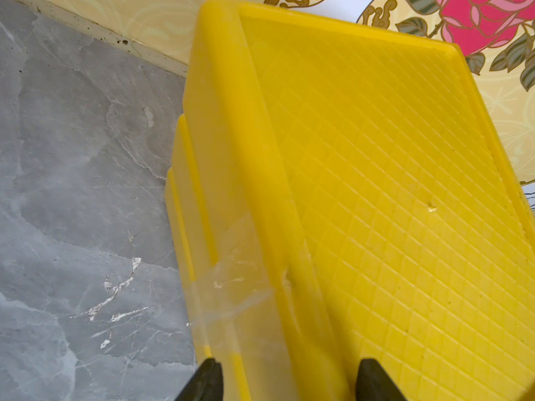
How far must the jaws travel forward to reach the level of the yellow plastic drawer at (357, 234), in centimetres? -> 4.1 cm
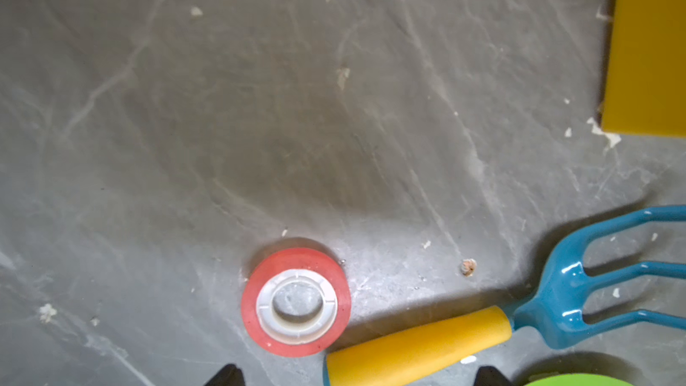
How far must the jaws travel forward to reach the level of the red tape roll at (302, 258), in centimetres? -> 5.5 cm
